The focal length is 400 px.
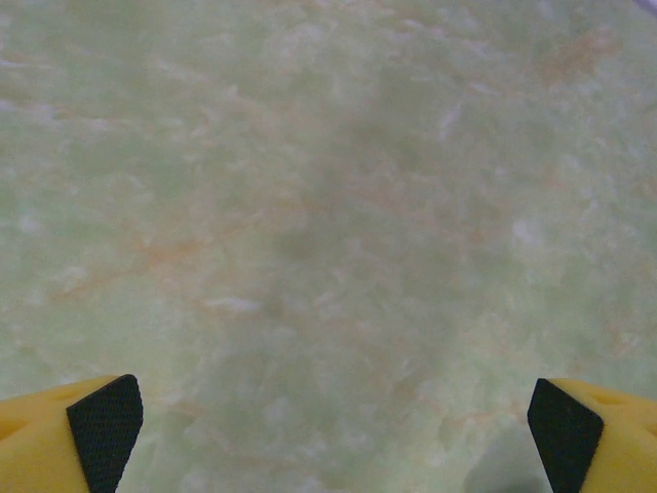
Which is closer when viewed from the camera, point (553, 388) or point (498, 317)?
point (553, 388)

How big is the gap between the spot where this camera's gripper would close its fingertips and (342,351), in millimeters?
147

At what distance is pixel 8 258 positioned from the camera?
19.3 centimetres

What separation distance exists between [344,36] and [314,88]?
0.051 metres

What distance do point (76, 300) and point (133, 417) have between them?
134 millimetres

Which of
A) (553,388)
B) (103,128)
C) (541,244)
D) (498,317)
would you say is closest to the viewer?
(553,388)

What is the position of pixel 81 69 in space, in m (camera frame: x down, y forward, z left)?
(-0.098, 0.221, 0.137)

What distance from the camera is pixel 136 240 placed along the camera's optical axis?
21.3 cm

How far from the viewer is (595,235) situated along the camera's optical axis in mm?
328

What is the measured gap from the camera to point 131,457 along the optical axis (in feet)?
0.634

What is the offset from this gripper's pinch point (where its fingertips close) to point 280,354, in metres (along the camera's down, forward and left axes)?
(0.031, 0.131, 0.028)

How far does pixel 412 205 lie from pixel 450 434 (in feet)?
0.488

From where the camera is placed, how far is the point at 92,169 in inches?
8.39

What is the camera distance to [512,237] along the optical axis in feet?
0.981

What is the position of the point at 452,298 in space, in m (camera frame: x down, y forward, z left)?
(0.035, 0.271, -0.083)

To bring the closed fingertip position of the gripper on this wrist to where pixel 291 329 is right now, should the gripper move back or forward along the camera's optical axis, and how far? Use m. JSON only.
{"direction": "forward", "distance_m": 0.136}

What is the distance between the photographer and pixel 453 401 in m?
0.256

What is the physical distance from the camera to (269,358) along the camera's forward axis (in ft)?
0.735

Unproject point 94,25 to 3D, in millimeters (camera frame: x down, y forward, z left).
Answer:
(-126, 228, 134)

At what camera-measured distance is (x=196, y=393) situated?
208 millimetres

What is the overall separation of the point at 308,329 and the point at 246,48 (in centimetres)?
18.1

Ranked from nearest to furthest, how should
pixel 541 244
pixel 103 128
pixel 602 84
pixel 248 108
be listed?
pixel 103 128 < pixel 248 108 < pixel 541 244 < pixel 602 84

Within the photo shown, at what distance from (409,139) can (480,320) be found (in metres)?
0.136

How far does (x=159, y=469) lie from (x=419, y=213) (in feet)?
0.695

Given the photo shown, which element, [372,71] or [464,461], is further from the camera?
[372,71]

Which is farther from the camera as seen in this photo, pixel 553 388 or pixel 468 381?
pixel 468 381

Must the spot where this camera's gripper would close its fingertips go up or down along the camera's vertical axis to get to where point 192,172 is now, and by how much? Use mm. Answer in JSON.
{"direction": "up", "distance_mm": 72}
